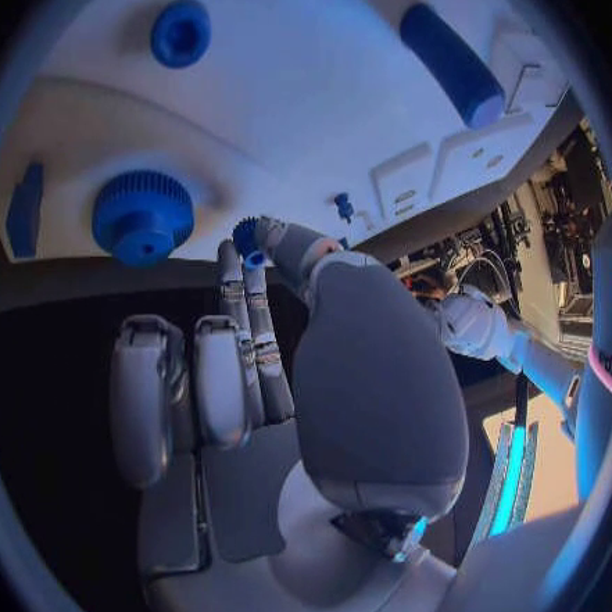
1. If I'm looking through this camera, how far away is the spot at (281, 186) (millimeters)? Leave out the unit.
121
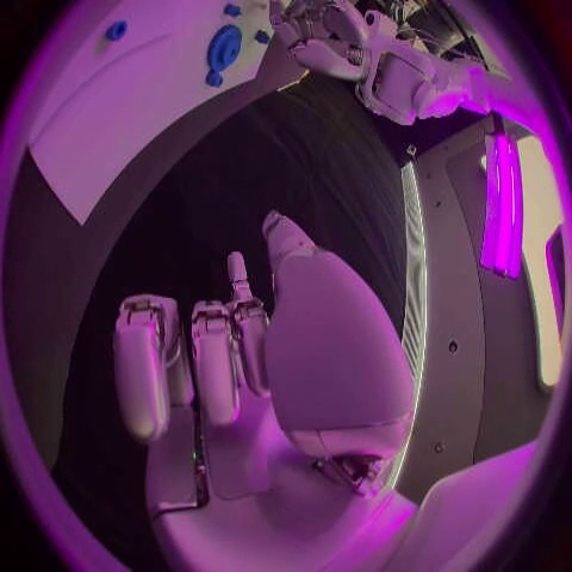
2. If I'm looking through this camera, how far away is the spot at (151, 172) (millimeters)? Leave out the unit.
180
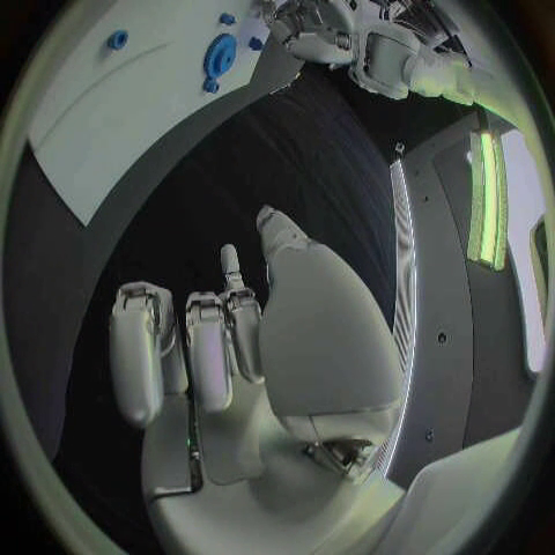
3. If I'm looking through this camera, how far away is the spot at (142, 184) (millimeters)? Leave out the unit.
181
